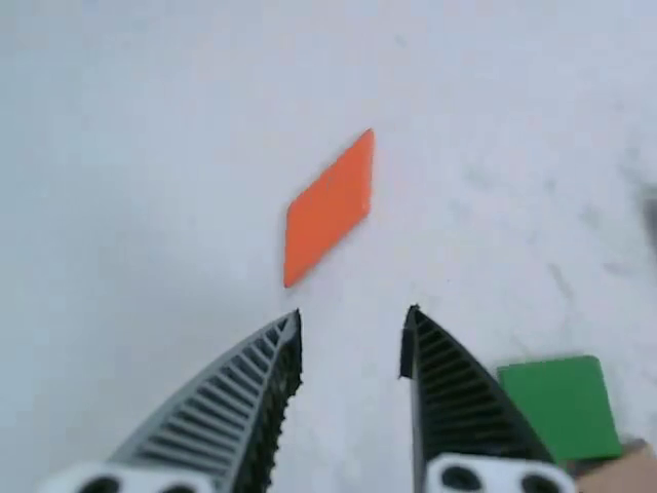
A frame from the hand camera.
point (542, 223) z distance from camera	18 cm
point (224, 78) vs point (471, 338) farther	point (224, 78)
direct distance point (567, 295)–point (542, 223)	3 cm
